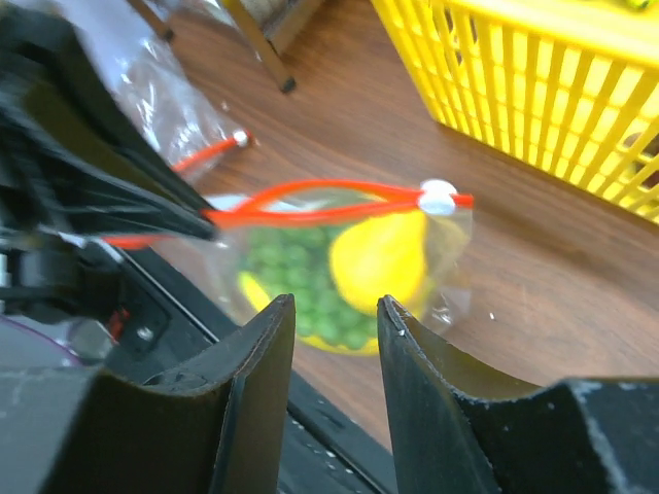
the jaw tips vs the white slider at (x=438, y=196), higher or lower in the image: lower
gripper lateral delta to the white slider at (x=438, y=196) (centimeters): 4.5 to the right
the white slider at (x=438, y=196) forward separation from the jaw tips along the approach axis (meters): 0.051
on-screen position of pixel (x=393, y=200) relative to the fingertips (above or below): above
